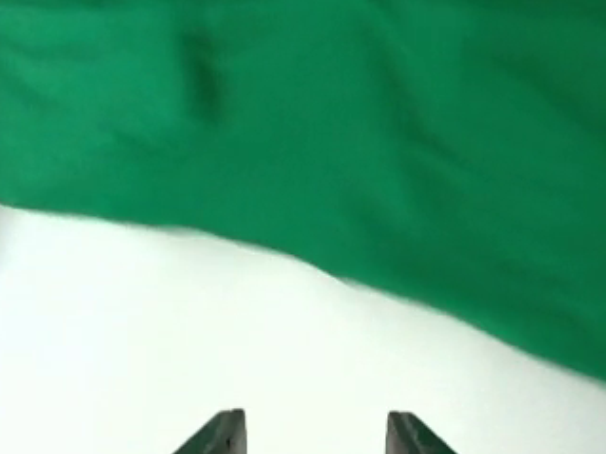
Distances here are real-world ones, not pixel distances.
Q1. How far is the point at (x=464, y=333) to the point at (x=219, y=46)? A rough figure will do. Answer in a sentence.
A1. The real-world distance between the point at (x=464, y=333) and the point at (x=219, y=46) is approximately 159mm.

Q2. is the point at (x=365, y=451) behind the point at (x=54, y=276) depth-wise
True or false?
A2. false

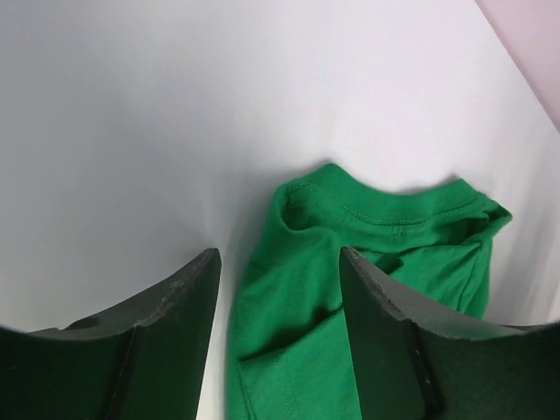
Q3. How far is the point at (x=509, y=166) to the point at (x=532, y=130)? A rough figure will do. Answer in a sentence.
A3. The real-world distance between the point at (x=509, y=166) and the point at (x=532, y=130) is approximately 47mm.

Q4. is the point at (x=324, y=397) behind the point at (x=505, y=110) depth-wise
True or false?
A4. false

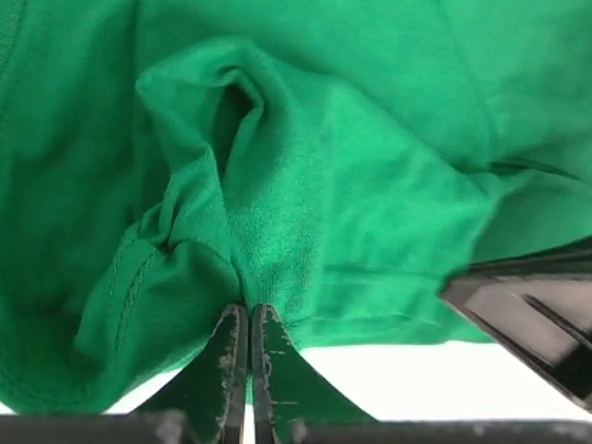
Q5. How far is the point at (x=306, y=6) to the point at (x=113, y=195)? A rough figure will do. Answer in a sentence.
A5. The real-world distance between the point at (x=306, y=6) and the point at (x=113, y=195) is approximately 87mm.

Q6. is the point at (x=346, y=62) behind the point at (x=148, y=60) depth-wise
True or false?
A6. true

